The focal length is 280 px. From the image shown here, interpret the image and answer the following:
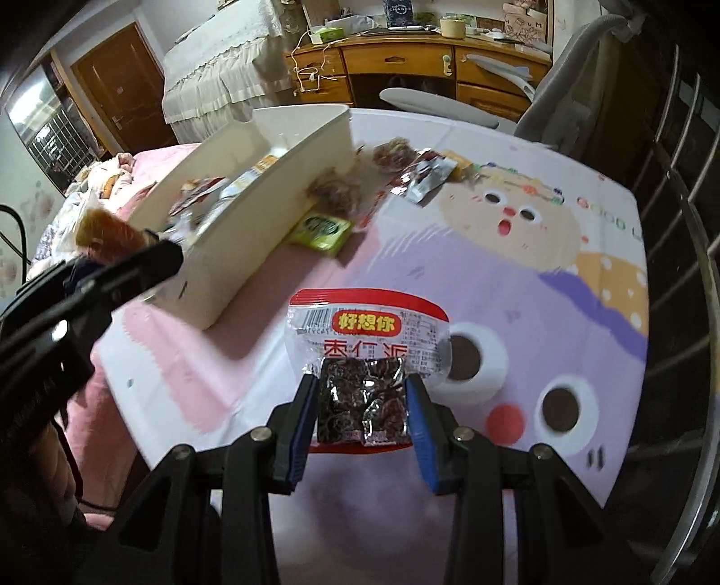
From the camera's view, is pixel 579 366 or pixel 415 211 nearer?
pixel 579 366

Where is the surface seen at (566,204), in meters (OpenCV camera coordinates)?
(0.253, -0.130, 0.252)

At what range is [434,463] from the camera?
0.228 ft

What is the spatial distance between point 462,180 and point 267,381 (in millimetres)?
308

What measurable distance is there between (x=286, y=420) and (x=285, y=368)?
0.149 meters

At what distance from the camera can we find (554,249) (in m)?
0.229

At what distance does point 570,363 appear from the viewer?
18.1 cm

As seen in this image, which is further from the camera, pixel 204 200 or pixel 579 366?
pixel 204 200

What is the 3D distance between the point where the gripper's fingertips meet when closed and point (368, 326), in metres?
0.029

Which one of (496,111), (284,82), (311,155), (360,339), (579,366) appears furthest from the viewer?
(284,82)

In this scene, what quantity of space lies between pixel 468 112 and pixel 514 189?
0.716 feet

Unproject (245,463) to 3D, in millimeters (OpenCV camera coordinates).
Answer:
(-32, 43, 63)

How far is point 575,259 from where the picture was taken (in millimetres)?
220

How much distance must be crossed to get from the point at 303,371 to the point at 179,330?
0.779 feet

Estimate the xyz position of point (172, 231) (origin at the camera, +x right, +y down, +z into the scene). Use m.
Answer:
(-0.197, -0.081, 0.229)

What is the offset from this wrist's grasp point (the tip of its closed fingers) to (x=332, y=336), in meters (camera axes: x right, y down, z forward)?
(-0.015, -0.024, 0.002)

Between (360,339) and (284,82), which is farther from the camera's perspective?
(284,82)

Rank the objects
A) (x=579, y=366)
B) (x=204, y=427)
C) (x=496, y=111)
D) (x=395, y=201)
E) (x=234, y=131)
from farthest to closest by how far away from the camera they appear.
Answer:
(x=496, y=111) > (x=234, y=131) > (x=395, y=201) > (x=204, y=427) > (x=579, y=366)

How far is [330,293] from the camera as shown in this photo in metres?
0.141

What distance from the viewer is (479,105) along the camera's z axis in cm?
76.1

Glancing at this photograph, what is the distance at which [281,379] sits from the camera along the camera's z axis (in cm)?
22.5

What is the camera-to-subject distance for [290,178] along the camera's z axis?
0.832 ft

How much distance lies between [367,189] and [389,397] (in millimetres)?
270

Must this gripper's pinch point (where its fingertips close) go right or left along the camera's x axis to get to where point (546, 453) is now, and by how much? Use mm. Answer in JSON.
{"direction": "right", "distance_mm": 56}

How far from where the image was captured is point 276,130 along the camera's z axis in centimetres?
36.9

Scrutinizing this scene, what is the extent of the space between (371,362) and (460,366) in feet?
0.355

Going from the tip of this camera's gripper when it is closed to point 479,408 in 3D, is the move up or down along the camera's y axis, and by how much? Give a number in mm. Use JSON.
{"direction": "down", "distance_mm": 37}
